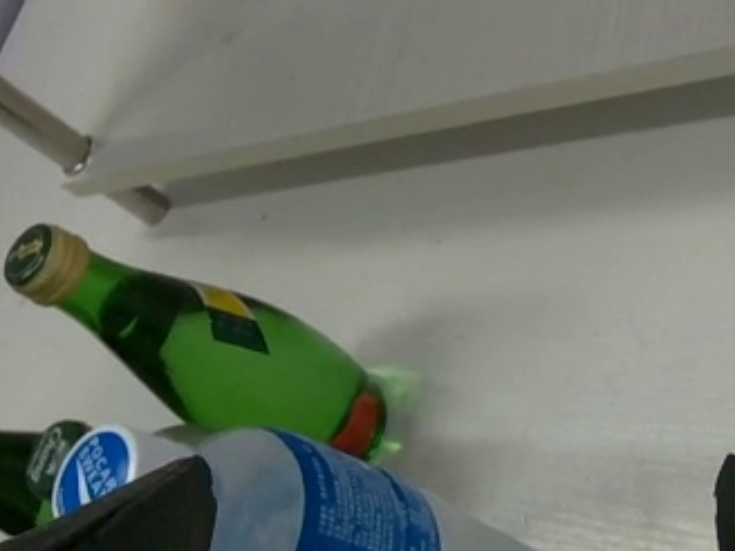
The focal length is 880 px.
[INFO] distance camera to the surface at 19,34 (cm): 93
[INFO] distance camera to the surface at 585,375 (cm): 38
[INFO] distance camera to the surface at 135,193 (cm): 63
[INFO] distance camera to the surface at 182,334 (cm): 35
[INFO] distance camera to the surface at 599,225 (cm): 42
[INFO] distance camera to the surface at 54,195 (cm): 74
